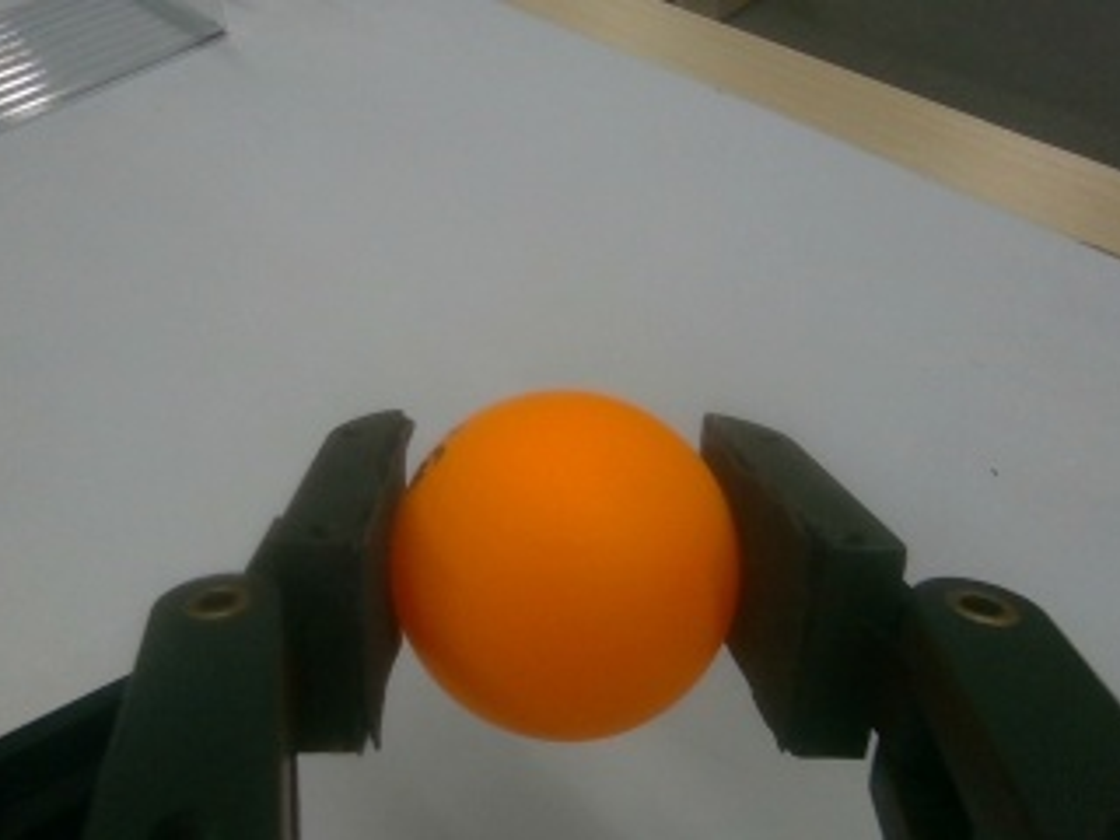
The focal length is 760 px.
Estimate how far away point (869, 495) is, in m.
0.195
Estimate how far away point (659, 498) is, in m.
0.076
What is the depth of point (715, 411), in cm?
21.2
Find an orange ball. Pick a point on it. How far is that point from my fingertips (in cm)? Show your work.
Where the fingertips would meet: pixel (541, 464), depth ~ 11.2 cm
Orange ball: pixel (561, 540), depth ~ 7.3 cm
Forward = object depth - fingertip depth = 7.3 - 11.2 = -3.9 cm
Right of the fingertips ~ -0.1 cm
Down from the fingertips ~ 0.5 cm
Total distance = sqrt(forward**2 + right**2 + down**2) = sqrt((-3.9)**2 + (-0.1)**2 + 0.5**2) = 3.9 cm
